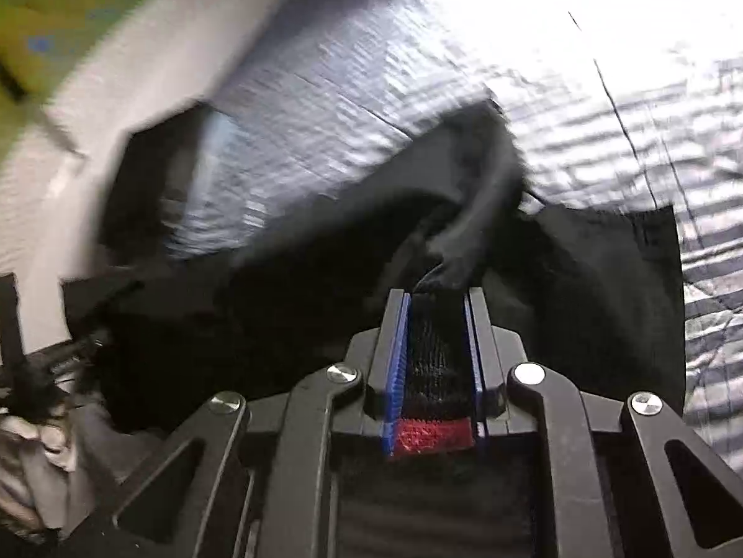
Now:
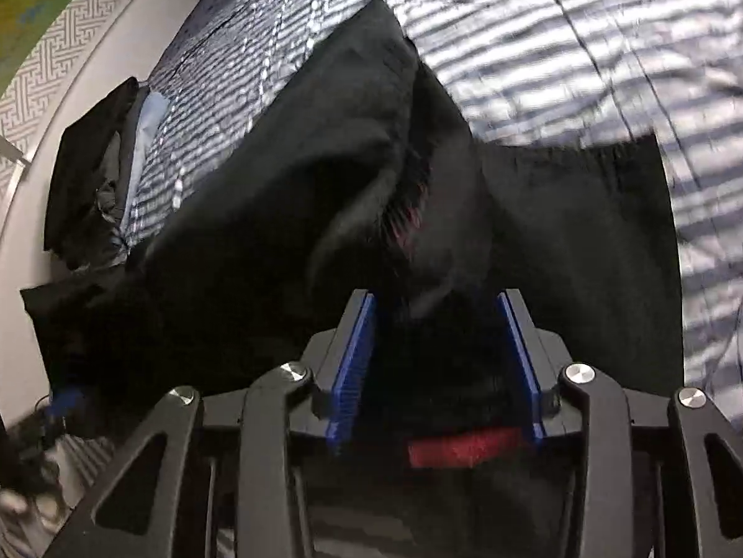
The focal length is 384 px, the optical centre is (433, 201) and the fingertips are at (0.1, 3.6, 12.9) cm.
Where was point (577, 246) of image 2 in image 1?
[615, 282]
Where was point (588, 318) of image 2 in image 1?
[621, 331]
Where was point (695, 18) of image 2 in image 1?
[712, 115]
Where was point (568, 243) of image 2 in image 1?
[607, 279]
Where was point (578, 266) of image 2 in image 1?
[614, 294]
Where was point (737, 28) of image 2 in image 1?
out of view
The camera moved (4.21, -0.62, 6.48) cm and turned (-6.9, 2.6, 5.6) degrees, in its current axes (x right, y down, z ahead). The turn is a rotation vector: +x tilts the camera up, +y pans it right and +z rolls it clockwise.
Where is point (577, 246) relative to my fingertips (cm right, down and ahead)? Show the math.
Same point in image 1: (615, 282)
Lens distortion: too large to triangulate
Estimated depth ≈ 15.0 cm
Right of the camera ≈ 6.0 cm
Down from the camera ≈ 1.9 cm
Offset = (right, down, depth) - fingertips = (6.0, 1.9, 15.0) - (0.1, 3.6, 12.9) = (5.9, -1.7, 2.1) cm
Between the fingers? no
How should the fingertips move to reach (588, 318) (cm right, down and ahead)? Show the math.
Same point in image 1: (621, 331)
Lens distortion: too large to triangulate
Estimated depth ≈ 13.6 cm
Right of the camera ≈ 6.0 cm
Down from the camera ≈ 4.5 cm
Offset = (right, down, depth) - fingertips = (6.0, 4.5, 13.6) - (0.1, 3.6, 12.9) = (5.9, 0.9, 0.7) cm
Between the fingers? no
